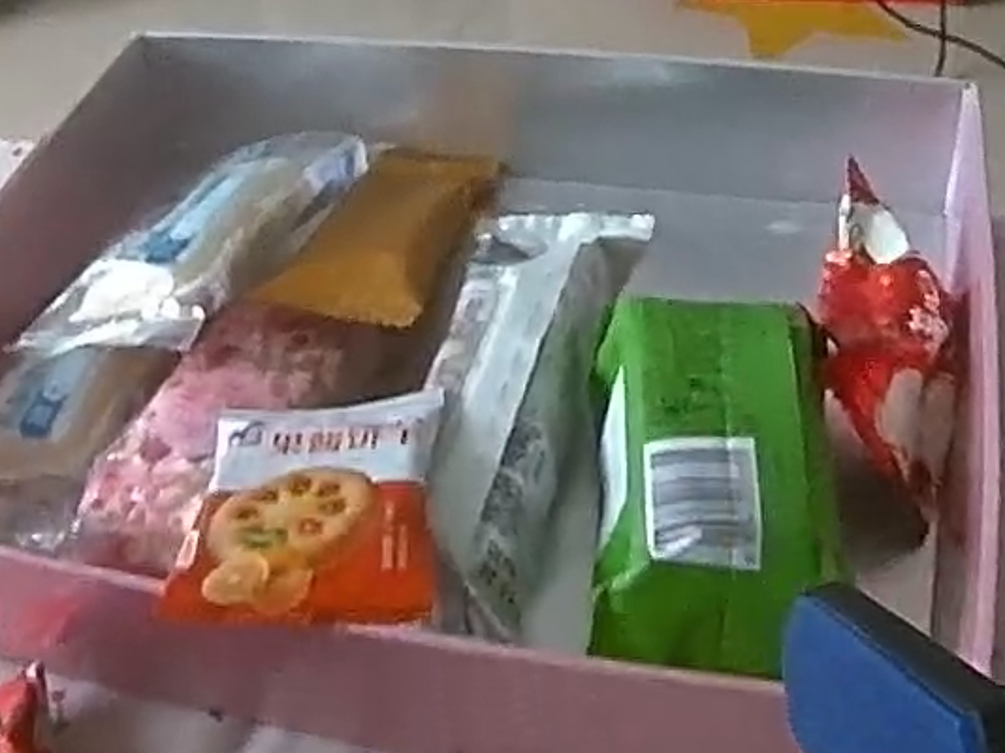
* **the orange biscuit packet at (309, 528) measured width:** 4.5 cm.
* **farther one between the orange biscuit packet at (309, 528) and the box at (729, 153):** The box.
